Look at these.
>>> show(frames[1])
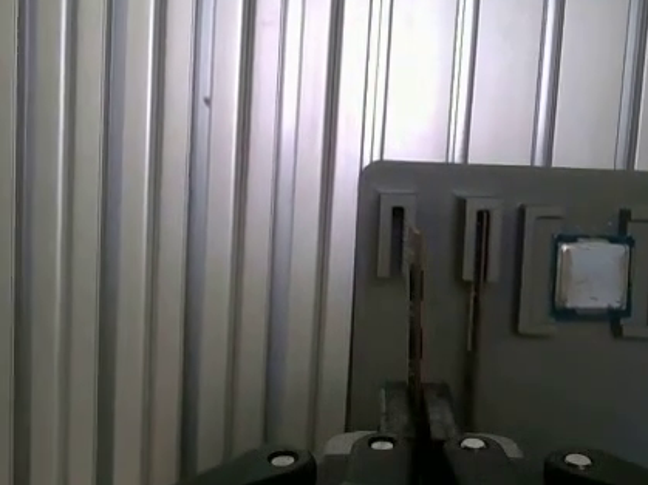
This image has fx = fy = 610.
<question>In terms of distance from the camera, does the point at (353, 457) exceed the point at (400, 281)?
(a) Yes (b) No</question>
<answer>b</answer>
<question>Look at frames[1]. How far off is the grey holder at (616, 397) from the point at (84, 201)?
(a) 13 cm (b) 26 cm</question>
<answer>b</answer>
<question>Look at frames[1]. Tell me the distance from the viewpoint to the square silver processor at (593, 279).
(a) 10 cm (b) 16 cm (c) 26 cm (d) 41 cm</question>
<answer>c</answer>
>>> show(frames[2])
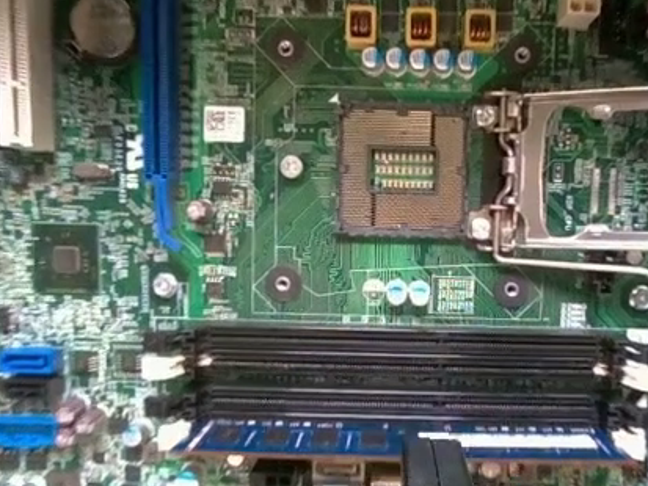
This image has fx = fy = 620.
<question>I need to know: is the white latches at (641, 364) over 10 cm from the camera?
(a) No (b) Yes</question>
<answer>b</answer>
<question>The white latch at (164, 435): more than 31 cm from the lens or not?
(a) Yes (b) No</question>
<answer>b</answer>
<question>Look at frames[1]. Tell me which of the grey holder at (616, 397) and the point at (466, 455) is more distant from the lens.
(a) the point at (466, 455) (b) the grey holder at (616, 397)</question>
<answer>b</answer>
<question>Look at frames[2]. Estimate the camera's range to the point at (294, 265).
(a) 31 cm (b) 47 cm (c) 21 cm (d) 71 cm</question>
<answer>c</answer>
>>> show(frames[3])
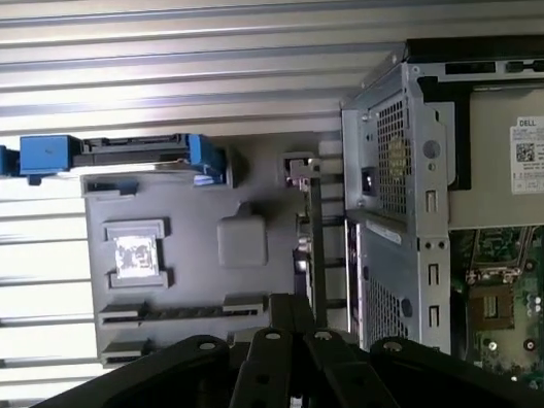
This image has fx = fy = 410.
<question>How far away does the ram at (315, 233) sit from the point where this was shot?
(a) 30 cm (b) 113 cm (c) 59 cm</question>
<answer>a</answer>
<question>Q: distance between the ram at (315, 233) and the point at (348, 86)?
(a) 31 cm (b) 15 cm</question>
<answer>b</answer>
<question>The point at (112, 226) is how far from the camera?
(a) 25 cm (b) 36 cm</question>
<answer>b</answer>
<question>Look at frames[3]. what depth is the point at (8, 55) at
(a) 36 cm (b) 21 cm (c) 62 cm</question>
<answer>a</answer>
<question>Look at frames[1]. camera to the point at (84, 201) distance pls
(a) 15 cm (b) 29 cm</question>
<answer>b</answer>
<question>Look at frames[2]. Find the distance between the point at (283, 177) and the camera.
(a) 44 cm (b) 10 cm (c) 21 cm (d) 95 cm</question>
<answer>c</answer>
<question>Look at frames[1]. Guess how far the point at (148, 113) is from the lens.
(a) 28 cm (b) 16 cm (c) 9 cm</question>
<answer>a</answer>
